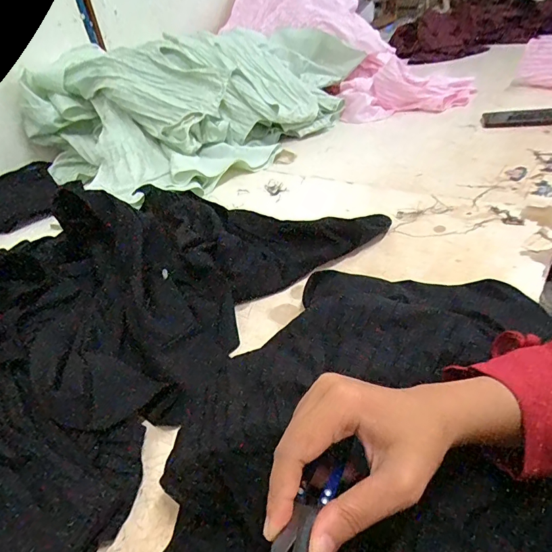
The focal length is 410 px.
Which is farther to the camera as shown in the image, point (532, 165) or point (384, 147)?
point (384, 147)

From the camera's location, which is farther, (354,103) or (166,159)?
(354,103)

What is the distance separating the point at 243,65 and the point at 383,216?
2.223 feet

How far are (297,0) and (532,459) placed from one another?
1448 millimetres

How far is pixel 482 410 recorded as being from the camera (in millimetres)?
254

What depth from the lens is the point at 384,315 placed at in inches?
17.34

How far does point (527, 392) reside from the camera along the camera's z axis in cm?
28.4

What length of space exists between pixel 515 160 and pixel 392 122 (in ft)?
1.305

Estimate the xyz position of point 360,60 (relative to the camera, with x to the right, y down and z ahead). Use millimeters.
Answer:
(270, -690, 1322)

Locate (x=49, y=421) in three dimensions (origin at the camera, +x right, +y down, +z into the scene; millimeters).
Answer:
(-209, 134, 380)

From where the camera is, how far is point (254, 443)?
11.59 inches

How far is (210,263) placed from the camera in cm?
54.6

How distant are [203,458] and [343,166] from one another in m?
0.695

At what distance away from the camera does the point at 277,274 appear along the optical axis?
580 mm

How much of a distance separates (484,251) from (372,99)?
27.68 inches

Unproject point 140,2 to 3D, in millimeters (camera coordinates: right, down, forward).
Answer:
(-406, -819, 1236)

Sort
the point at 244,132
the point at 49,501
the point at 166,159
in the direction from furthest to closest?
the point at 244,132 → the point at 166,159 → the point at 49,501

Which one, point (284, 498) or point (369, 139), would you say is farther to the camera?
point (369, 139)

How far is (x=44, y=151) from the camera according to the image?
1079 millimetres

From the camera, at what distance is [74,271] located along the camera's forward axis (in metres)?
0.542

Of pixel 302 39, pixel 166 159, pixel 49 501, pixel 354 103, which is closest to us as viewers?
pixel 49 501

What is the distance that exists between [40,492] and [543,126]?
1085 mm

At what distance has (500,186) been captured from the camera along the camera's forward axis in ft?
2.390
